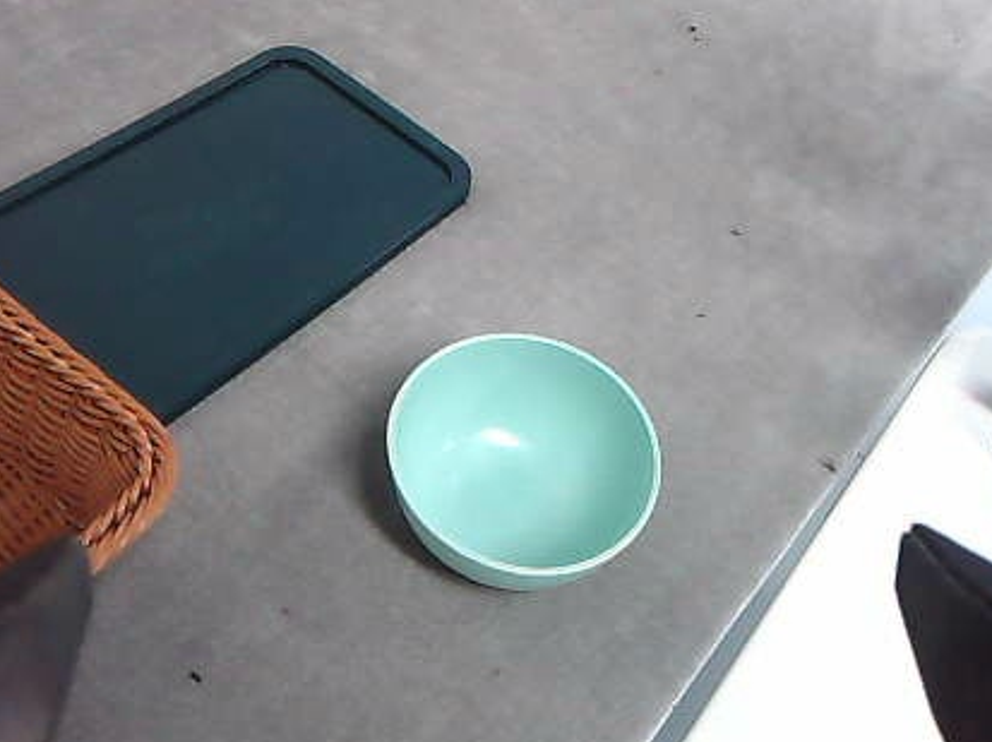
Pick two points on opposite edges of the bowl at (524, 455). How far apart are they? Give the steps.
True size: about 11.8 cm
Opposite edges: (394, 485), (653, 433)
Apparent size = sqrt((653 - 394)^2 + (485 - 433)^2) = 264 px
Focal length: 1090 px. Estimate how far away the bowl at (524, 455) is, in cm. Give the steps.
Depth = focal length * true size / apparent size = 1090 * 11.8 / 264 = 48.7 cm
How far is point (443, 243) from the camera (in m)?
0.609
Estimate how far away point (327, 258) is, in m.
0.582
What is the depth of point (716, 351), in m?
0.594
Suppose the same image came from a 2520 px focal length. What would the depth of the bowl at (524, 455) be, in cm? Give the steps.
Depth = focal length * true size / apparent size = 2520 * 11.8 / 264 = 112.6 cm
